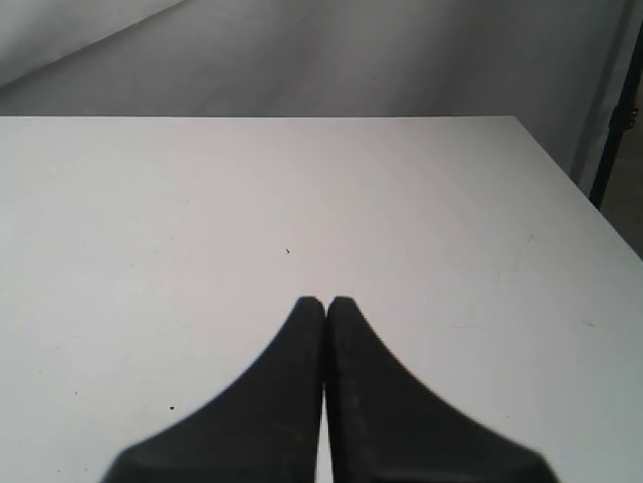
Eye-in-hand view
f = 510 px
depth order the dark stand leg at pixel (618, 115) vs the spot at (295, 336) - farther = dark stand leg at pixel (618, 115)
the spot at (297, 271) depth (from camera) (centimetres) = 43.3
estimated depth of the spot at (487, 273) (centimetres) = 43.9
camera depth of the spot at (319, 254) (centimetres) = 45.2
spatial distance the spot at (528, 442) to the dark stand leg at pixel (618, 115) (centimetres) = 79.1
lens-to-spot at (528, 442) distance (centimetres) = 31.5
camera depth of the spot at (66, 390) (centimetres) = 33.2
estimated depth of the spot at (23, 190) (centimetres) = 51.9
